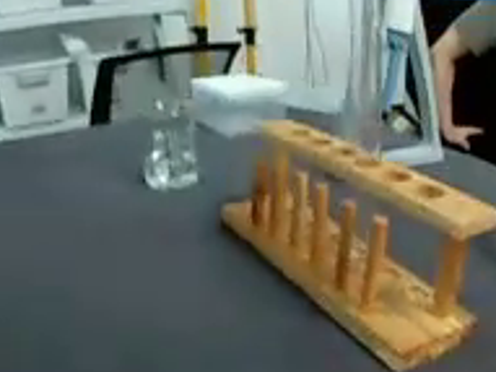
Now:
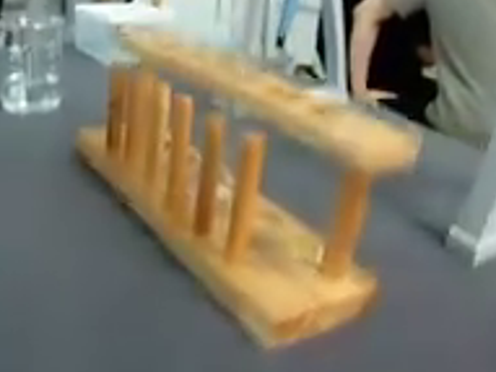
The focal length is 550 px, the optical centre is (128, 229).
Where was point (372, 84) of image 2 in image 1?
[458, 120]
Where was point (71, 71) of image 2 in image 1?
[202, 147]
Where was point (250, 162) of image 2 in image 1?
[378, 235]
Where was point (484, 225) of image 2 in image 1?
out of view
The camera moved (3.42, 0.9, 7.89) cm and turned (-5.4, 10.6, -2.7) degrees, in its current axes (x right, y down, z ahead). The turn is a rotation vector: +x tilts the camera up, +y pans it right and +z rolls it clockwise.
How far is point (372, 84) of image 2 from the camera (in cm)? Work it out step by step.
Same point in image 1: (458, 120)
Lens distortion: too large to triangulate
Estimated depth ≈ 154.1 cm
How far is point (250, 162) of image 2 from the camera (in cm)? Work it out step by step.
Same point in image 1: (378, 235)
Lens distortion: too large to triangulate
Estimated depth ≈ 22.8 cm
